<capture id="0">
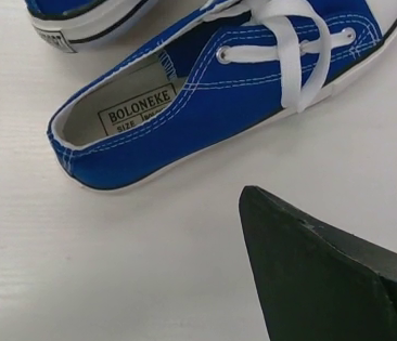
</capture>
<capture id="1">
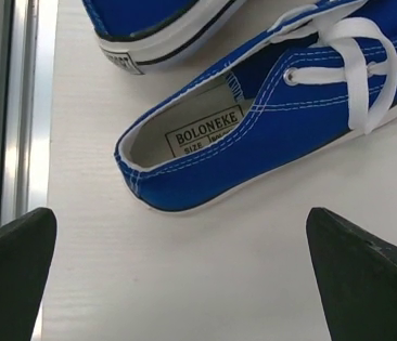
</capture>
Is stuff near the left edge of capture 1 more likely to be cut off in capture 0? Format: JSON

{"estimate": "yes"}

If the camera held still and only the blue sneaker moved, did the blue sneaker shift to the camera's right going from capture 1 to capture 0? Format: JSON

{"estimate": "no"}

